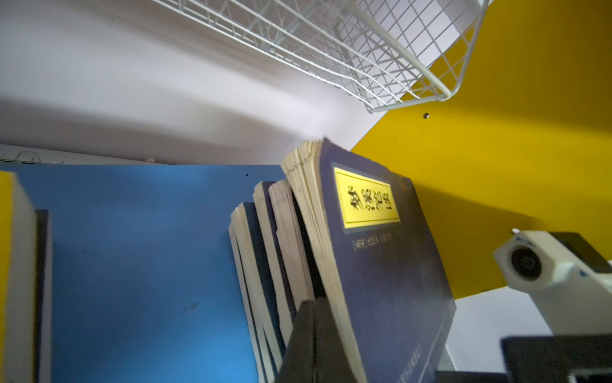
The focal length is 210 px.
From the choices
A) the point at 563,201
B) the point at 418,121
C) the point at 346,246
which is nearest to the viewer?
the point at 346,246

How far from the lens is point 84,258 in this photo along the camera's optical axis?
123 mm

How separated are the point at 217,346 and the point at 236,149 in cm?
30.4

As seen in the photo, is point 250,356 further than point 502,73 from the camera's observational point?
No

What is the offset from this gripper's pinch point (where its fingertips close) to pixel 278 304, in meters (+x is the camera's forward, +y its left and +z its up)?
(0.030, 0.017, -0.012)

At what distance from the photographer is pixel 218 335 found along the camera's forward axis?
5.55 inches

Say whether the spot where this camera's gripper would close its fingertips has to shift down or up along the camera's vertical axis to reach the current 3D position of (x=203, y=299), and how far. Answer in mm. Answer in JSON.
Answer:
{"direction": "down", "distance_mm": 20}

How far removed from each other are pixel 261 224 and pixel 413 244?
0.13 metres

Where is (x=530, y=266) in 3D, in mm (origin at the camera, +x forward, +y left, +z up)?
(147, -151, -50)

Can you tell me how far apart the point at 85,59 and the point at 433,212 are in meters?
0.39

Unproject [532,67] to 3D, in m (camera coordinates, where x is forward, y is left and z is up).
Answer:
(0.168, -0.174, 0.088)

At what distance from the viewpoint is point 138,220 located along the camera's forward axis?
148 mm

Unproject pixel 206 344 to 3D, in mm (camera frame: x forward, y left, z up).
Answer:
(135, 65, -92)

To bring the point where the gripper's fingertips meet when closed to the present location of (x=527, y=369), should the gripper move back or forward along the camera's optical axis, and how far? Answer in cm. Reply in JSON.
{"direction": "back", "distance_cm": 2.7}

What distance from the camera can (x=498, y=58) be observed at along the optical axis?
0.18 m

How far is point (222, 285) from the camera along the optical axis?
157 millimetres

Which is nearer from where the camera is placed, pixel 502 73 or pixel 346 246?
pixel 346 246

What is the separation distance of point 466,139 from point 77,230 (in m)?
0.30

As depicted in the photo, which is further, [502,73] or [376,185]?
[502,73]

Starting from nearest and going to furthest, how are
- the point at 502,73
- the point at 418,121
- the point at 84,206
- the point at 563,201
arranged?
the point at 84,206, the point at 563,201, the point at 502,73, the point at 418,121

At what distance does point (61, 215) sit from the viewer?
0.13 metres

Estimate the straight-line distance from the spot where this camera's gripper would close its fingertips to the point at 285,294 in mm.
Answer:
27

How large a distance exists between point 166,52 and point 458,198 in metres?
0.34

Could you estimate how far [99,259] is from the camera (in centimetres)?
12.7

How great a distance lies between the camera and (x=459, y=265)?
0.691ft

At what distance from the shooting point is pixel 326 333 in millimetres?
71

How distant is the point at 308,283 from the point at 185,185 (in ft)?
0.44
